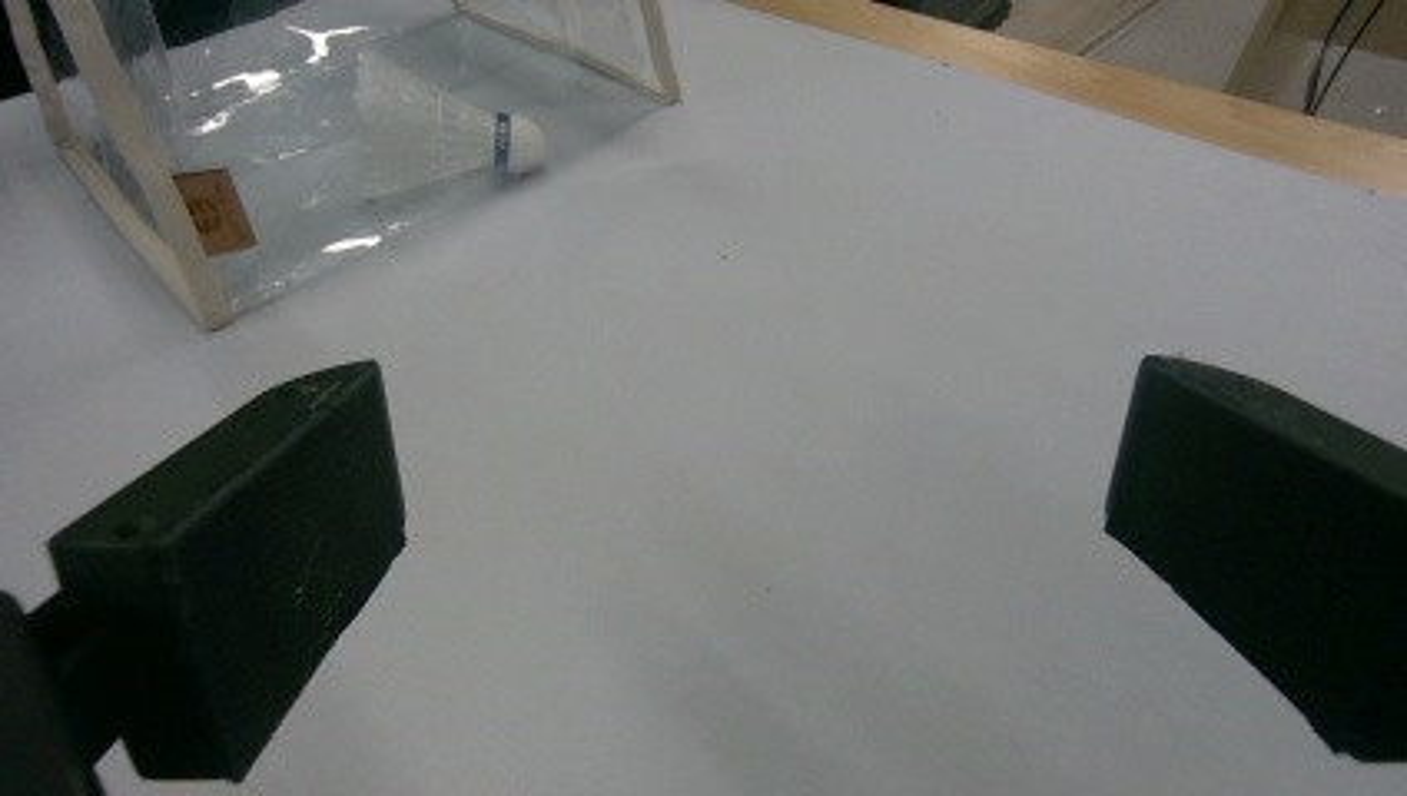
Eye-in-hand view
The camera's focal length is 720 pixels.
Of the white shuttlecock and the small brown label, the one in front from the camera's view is the small brown label.
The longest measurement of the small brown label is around 2.9 cm.
